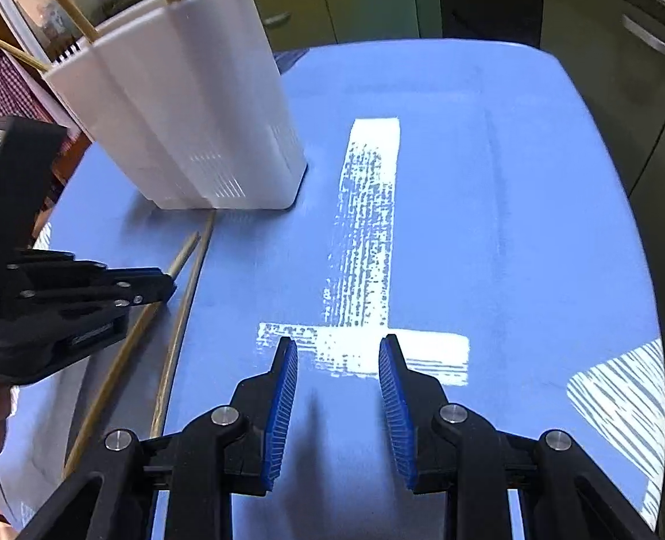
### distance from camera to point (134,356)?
about 21.3 cm

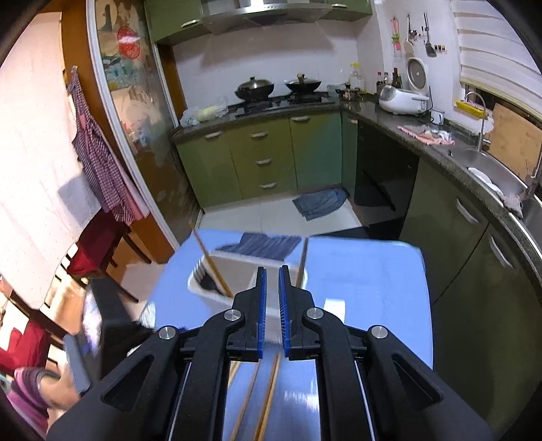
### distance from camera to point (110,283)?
about 15.6 cm

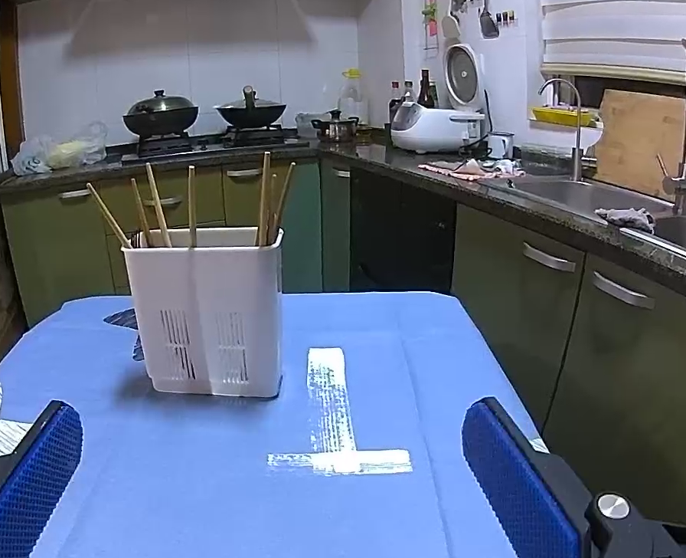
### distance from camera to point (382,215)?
about 145.9 cm

